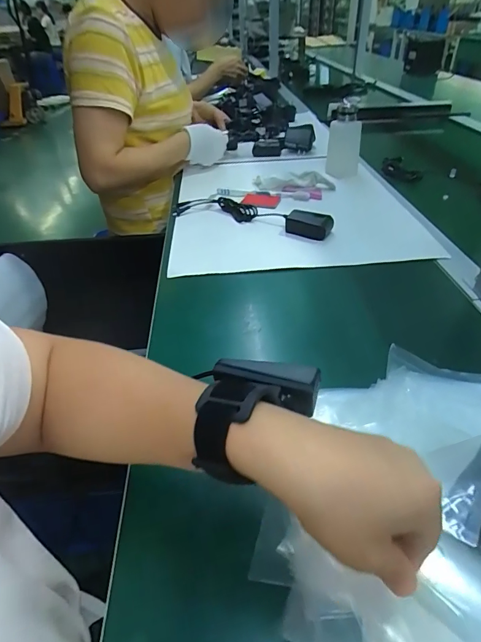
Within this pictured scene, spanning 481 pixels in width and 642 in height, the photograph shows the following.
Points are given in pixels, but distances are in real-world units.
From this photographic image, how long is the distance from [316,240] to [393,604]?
0.486 meters

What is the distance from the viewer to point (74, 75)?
67.4 cm

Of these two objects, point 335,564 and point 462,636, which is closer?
point 462,636

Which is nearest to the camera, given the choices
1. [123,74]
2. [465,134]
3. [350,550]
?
[350,550]

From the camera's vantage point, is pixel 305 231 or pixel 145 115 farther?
pixel 145 115

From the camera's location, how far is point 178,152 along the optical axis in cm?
88.0

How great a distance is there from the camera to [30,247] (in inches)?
34.41

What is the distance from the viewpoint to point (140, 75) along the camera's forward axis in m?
0.757

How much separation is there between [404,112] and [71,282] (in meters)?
1.172

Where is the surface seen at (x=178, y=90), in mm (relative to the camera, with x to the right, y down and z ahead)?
(-127, -471, 808)

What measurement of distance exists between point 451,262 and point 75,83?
0.692 meters

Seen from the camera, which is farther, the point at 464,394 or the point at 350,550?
the point at 464,394

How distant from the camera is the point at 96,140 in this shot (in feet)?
2.357

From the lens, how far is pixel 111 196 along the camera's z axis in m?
0.877

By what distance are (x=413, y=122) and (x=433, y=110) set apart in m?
0.065

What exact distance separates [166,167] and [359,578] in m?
0.833

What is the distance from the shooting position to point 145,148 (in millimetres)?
806

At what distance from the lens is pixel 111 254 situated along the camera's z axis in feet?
2.888

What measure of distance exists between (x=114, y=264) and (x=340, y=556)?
31.83 inches

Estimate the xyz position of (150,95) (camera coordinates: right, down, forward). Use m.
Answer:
(-0.174, -0.434, 0.762)

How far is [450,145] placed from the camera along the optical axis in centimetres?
141.5

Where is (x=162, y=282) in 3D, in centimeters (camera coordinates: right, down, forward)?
(-11.1, -5.6, 56.6)

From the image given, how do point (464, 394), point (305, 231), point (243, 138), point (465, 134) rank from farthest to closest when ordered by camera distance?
point (465, 134), point (243, 138), point (305, 231), point (464, 394)
